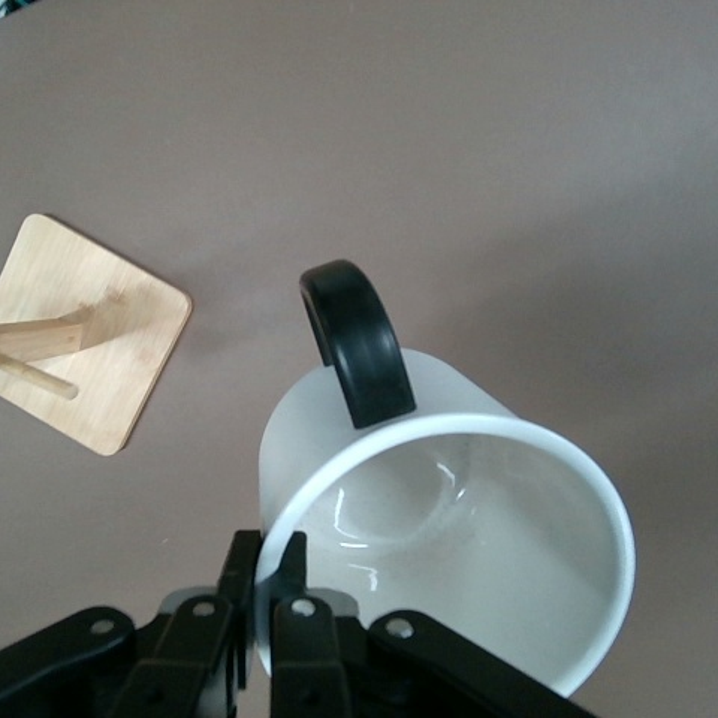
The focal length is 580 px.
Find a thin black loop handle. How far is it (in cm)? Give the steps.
Location: (350, 322)
Edge pixels: (329, 264), (383, 419)
Size in pixels = √((383 − 329)² + (419 − 264)²) = 164 px
Real size ≈ 4.4 cm
Depth = focal length × real size ÷ size in pixels = 580 × 4.4 ÷ 164 = 15.6 cm
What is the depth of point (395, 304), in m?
0.472
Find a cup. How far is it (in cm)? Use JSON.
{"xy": [443, 507], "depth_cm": 22.3}
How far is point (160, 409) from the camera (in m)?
0.507
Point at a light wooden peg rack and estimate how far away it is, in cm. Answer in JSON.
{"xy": [75, 337], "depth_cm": 48.5}
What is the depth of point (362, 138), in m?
0.458
